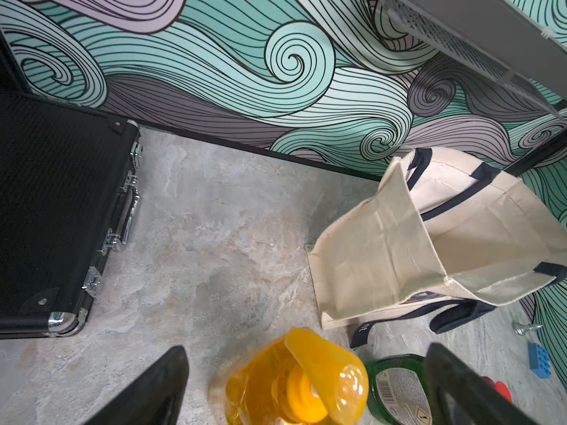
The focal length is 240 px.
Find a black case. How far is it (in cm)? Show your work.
Location: (56, 155)
Endpoints: (56, 102), (56, 335)
Apparent size = 335 - 102 = 233 px
True size ≈ 30.4 cm
Depth = focal length * true size / apparent size = 240 * 30.4 / 233 = 31.3 cm
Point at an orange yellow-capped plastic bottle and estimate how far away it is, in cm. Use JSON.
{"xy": [287, 391], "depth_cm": 15.3}
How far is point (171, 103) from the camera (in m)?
0.466
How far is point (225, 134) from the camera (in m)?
0.536
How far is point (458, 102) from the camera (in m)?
0.559
